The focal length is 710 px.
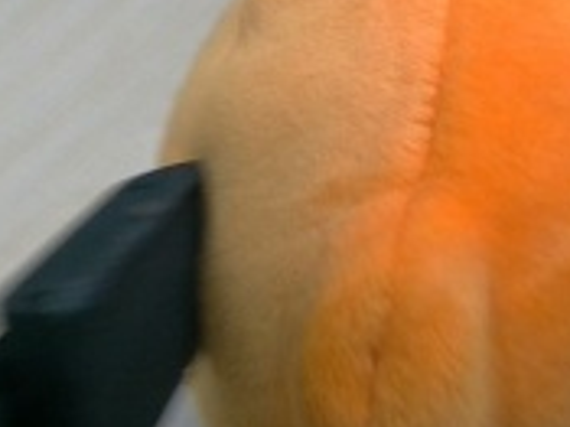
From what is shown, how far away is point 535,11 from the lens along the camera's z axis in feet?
0.23

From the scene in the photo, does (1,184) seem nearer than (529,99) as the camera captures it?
No

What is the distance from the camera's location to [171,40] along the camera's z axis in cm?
30.3

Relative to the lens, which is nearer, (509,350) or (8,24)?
(509,350)

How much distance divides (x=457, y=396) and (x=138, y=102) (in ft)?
0.75

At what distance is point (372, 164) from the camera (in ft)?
0.24

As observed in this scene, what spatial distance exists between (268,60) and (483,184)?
3.1 centimetres

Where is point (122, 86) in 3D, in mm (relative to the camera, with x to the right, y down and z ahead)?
(-61, -49, 284)

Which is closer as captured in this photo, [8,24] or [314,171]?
[314,171]

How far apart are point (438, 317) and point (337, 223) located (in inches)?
0.58

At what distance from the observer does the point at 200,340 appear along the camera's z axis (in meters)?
0.09

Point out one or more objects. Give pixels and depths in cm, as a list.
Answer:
- plush [496,167]: 6.9 cm

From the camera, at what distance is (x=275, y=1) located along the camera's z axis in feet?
0.28

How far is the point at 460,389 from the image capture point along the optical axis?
68 millimetres

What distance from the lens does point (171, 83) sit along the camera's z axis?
0.28 meters

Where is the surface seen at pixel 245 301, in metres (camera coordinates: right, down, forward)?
(-0.004, 0.010, 0.083)

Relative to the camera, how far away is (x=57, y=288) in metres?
0.07
